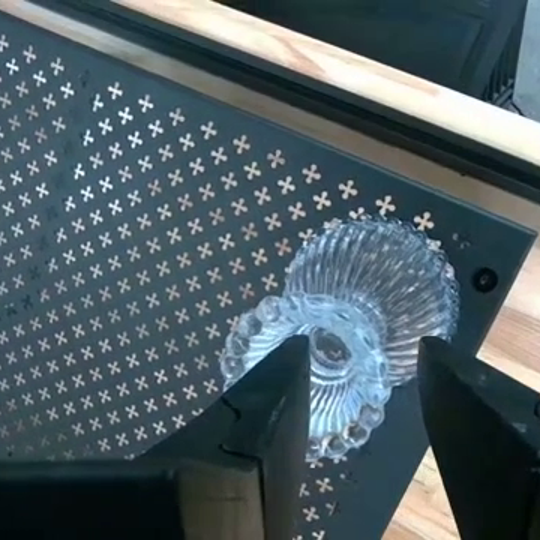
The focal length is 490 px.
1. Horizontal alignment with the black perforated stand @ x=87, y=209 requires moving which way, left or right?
Left
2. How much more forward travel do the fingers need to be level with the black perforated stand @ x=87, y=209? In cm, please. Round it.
12 centimeters
